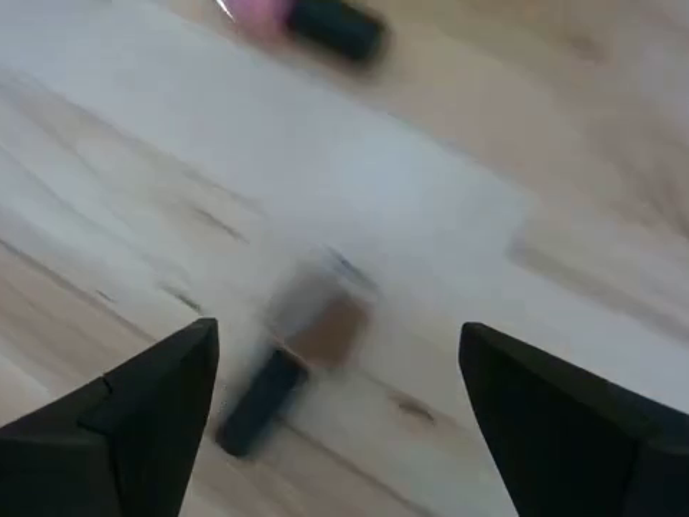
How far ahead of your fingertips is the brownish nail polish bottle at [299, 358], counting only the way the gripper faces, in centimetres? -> Approx. 2.8 centimetres.
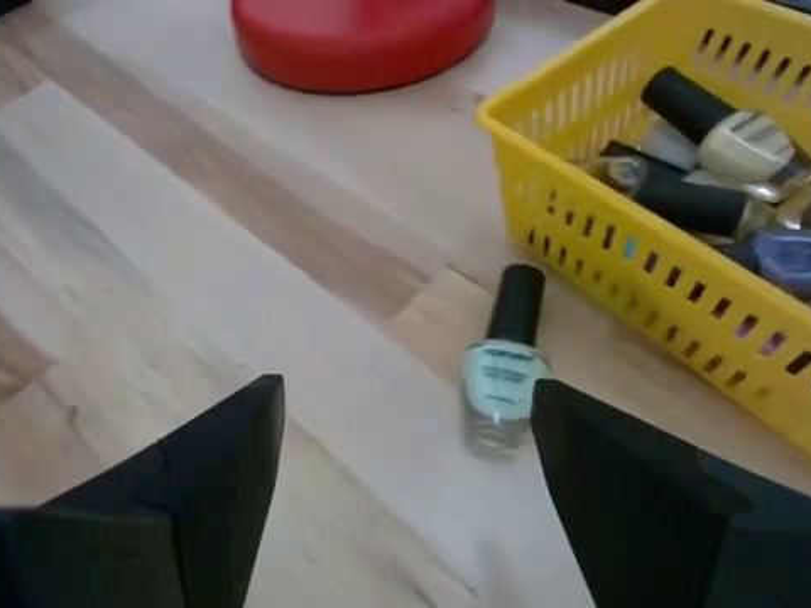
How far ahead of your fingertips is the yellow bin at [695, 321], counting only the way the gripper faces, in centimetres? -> Approx. 4.8 centimetres.
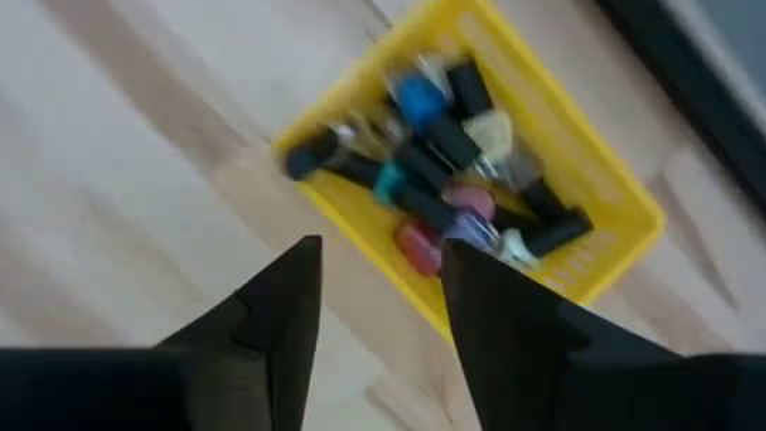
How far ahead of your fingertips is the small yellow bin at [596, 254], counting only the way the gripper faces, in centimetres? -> Approx. 9.3 centimetres.
